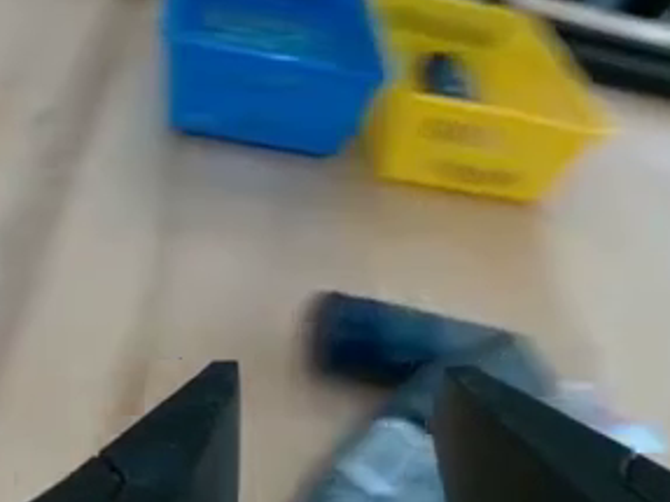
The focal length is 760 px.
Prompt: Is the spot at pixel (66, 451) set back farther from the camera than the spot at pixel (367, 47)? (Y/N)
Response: N.

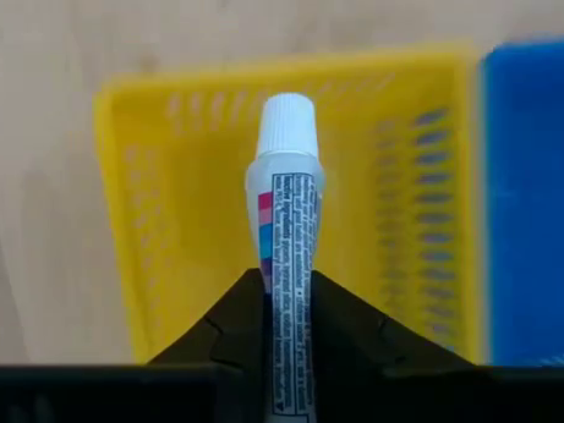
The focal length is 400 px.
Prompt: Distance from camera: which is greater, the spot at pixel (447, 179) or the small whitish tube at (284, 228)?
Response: The spot at pixel (447, 179).

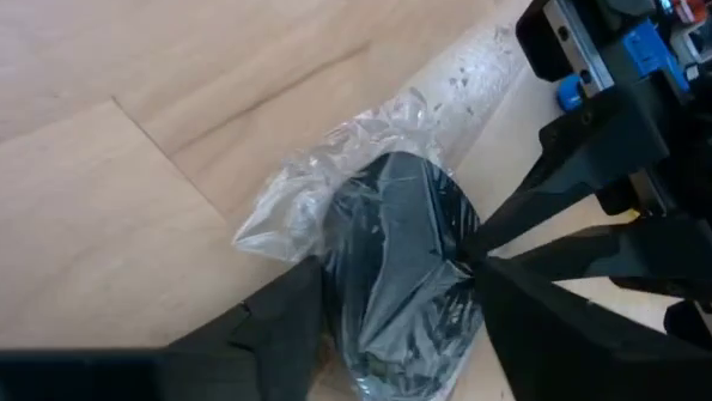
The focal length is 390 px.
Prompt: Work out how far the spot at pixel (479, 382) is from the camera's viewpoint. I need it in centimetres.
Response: 14.1 centimeters.

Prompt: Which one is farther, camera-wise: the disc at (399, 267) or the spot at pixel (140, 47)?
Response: The disc at (399, 267).

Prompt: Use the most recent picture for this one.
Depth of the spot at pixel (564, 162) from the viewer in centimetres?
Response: 12.6 centimeters.

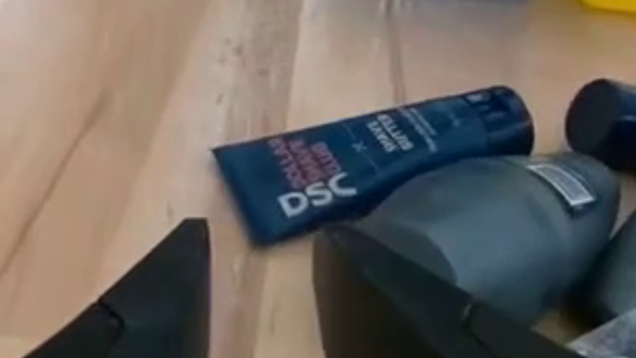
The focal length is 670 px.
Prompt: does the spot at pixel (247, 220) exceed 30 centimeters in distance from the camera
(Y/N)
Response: N.

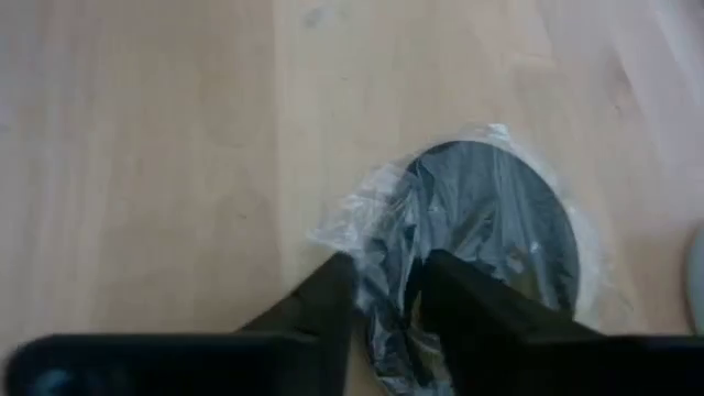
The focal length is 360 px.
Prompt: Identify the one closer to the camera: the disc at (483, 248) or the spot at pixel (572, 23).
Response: The disc at (483, 248).

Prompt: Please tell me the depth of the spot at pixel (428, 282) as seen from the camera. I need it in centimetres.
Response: 10.2 centimeters.

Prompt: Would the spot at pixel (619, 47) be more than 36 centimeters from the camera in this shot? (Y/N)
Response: N.

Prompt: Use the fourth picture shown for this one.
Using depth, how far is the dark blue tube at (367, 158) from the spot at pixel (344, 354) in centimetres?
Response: 13.5 centimeters.

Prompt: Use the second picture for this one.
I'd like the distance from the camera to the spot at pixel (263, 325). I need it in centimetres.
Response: 8.0 centimeters.

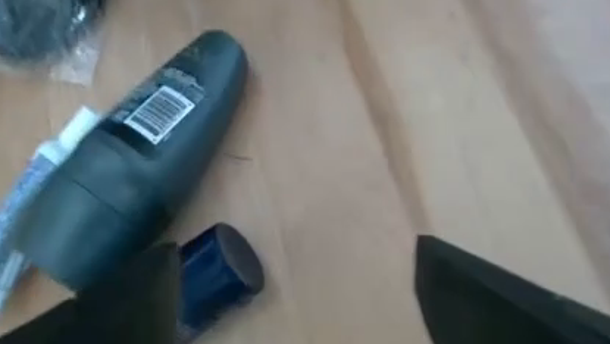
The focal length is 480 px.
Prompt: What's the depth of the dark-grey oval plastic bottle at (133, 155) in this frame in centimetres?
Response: 16.1 centimeters.

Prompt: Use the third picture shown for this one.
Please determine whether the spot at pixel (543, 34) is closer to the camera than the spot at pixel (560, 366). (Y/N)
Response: N.

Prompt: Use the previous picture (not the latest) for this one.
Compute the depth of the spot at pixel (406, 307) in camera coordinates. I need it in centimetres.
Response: 10.5 centimeters.

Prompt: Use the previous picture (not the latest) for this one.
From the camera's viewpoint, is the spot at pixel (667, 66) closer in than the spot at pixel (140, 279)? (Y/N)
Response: N.

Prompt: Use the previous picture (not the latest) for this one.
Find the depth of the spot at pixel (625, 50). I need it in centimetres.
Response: 18.4 centimeters.

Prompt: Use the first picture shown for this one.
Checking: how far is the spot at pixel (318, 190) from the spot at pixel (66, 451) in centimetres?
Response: 19.3 centimeters.

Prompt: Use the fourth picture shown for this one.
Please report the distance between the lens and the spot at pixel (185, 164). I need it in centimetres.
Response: 22.9 centimeters.

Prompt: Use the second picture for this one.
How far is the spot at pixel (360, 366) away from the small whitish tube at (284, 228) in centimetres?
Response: 3.5 centimeters.

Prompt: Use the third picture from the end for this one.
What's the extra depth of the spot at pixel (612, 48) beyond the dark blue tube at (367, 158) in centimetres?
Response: 12.7 centimeters.

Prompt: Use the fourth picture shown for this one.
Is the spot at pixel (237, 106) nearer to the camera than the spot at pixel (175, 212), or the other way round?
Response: The spot at pixel (175, 212).

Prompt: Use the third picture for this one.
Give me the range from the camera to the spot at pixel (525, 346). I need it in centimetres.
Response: 8.1 centimeters.

